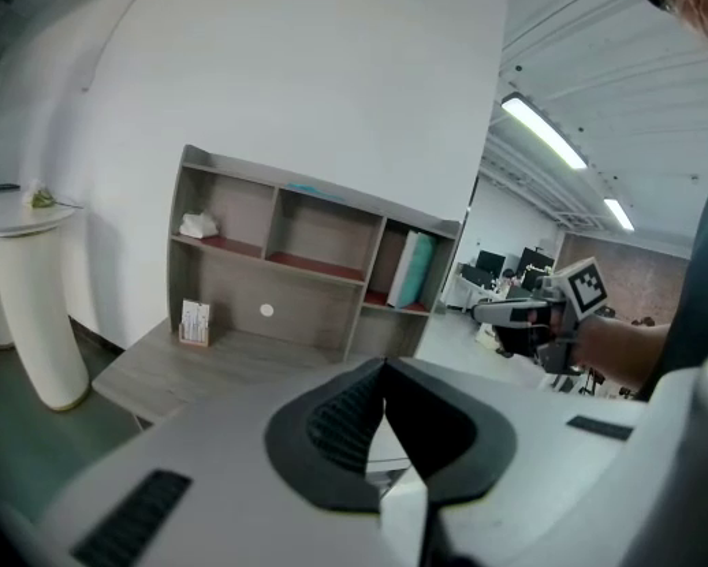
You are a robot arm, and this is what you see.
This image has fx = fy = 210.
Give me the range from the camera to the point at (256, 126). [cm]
54.0 cm.
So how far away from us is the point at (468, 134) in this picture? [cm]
59.9 cm.
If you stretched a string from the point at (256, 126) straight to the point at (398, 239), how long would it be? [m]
0.632 m.
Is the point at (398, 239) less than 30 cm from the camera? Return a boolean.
False
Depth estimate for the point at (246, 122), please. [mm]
530 mm.
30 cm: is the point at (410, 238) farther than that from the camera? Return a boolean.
True
